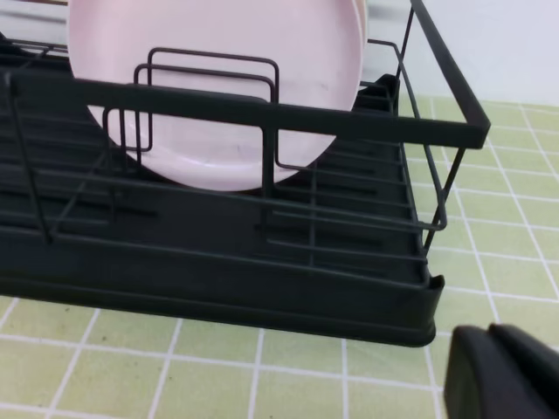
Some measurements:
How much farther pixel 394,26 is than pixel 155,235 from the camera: 18.4cm.
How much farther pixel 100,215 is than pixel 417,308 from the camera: 5.5cm.
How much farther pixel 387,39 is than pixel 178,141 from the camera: 15.4cm.
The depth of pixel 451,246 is 38.9cm.
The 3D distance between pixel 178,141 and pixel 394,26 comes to 27.7cm.
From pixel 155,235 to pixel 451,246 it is 21.1cm.
